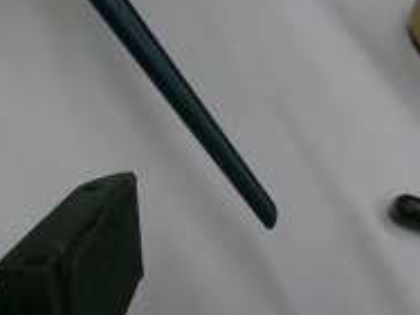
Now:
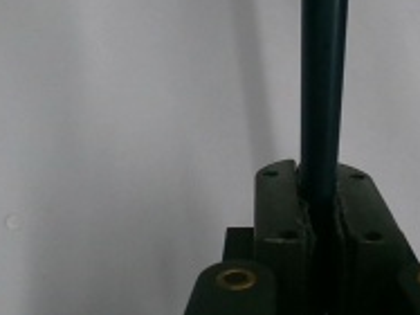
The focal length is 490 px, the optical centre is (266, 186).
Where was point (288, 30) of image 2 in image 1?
hidden
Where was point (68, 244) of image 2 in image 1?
hidden
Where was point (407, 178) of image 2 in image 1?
[299, 161]
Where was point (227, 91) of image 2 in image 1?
[122, 140]
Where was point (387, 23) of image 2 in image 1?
[251, 42]
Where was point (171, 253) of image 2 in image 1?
hidden
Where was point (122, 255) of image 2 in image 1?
hidden
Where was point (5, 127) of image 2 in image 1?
out of view
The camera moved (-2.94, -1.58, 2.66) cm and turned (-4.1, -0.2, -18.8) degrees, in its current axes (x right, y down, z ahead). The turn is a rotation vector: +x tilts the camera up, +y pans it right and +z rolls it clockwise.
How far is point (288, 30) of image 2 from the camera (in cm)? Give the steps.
In image 1: hidden, so can't triangulate
Depth by eye ≈ 16.7 cm
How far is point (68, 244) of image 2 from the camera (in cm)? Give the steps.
In image 1: hidden, so can't triangulate
Depth by eye ≈ 11.2 cm
